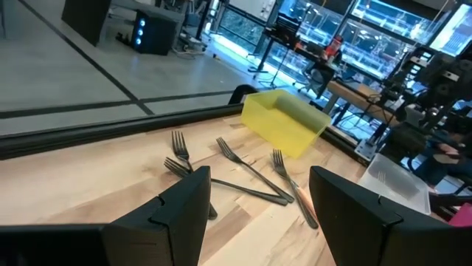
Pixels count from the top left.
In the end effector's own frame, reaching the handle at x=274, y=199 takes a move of 5 centimetres right, 18 centimetres down and 23 centimetres forward.
